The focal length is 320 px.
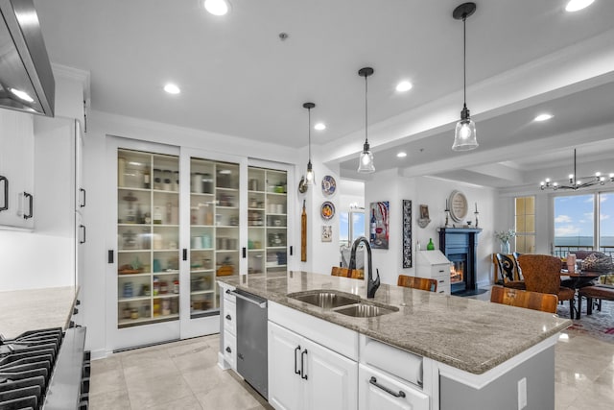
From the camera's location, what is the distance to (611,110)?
3301 mm

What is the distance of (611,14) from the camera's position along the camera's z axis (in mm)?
1913

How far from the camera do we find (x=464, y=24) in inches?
79.7

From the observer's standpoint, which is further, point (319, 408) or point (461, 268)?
point (461, 268)

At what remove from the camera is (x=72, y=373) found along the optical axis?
0.90 metres

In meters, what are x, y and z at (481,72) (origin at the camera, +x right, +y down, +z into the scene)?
(1.41, -1.07, 2.60)

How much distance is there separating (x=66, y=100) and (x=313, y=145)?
10.1ft

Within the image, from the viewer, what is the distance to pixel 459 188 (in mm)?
7688

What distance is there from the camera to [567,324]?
5.31 feet

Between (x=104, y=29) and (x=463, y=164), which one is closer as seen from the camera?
(x=104, y=29)

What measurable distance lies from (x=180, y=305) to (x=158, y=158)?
1856 mm

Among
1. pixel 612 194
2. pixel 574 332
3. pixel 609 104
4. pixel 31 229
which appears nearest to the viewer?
pixel 31 229

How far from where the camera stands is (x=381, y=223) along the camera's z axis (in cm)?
630

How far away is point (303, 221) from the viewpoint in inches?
191

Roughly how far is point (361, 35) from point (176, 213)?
3099 mm

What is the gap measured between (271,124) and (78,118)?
1.99m

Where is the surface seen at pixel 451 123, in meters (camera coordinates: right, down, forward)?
(1.39, -0.78, 3.08)

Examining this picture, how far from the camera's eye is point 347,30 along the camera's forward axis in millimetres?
2119

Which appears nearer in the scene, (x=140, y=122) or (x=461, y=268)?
(x=140, y=122)

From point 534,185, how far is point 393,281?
459 cm

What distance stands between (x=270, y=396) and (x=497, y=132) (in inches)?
152

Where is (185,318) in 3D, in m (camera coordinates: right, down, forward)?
(-1.51, 1.40, 3.98)

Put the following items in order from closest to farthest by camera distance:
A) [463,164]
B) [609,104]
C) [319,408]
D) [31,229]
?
[319,408]
[31,229]
[609,104]
[463,164]
